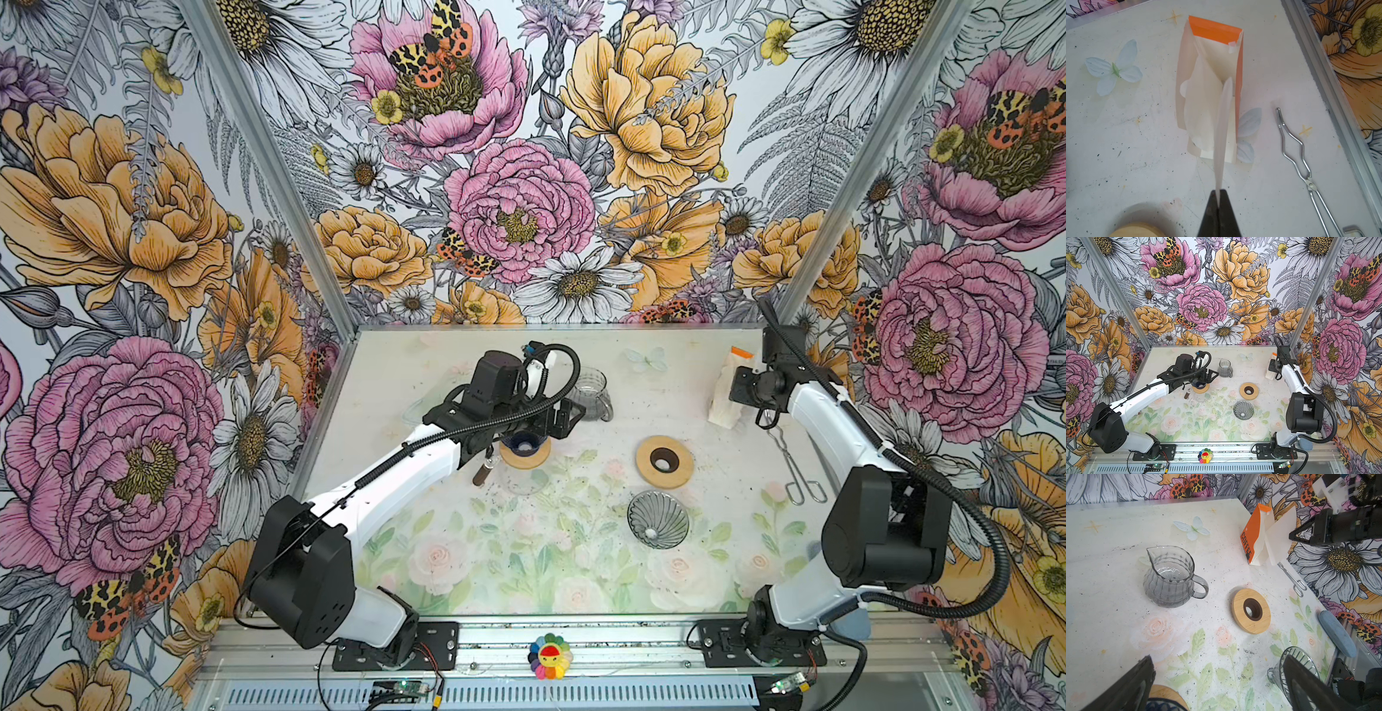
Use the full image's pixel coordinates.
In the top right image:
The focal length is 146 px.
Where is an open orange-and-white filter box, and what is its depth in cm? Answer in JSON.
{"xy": [1217, 33], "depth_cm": 13.2}
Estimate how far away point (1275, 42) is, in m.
0.26
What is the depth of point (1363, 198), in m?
0.22
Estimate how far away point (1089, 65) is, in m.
0.28
